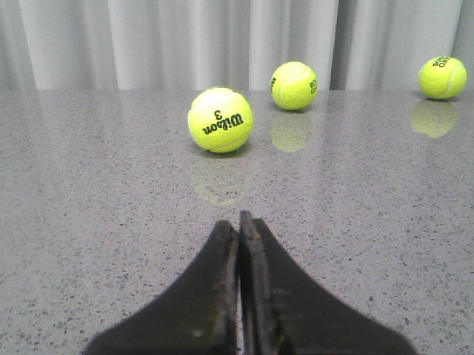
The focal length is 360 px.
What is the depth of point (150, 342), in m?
0.055
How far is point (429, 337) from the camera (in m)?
0.179
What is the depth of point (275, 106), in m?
0.543
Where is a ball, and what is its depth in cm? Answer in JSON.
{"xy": [219, 116], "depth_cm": 34.9}
